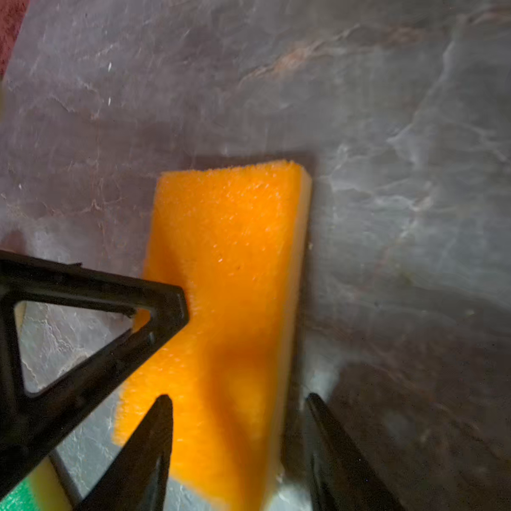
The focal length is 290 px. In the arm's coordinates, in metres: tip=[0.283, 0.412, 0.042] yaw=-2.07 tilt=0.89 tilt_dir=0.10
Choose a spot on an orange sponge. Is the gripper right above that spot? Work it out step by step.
Orange sponge: pixel (228, 233)
Where the gripper would land: (246, 404)
Error right in the picture ≈ -0.005 m
Error up in the picture ≈ 0.060 m
Picture right, in the arm's axes = (cos(yaw), sin(yaw)) = (cos(-2.07), sin(-2.07)) = (-0.479, -0.878)
Picture up, in the arm's axes = (-sin(yaw), cos(yaw)) = (0.878, -0.479)
Move = error right × picture right + error up × picture up = -0.005 × (-0.479, -0.878) + 0.060 × (0.878, -0.479) = (0.055, -0.024) m
Target = tip + move = (0.283, 0.412) + (0.055, -0.024) = (0.338, 0.388) m
Length of the move = √(0.055² + (-0.024)²) = 0.060 m
Lined up (within 0.02 m)? 0.060 ≥ 0.02, so no
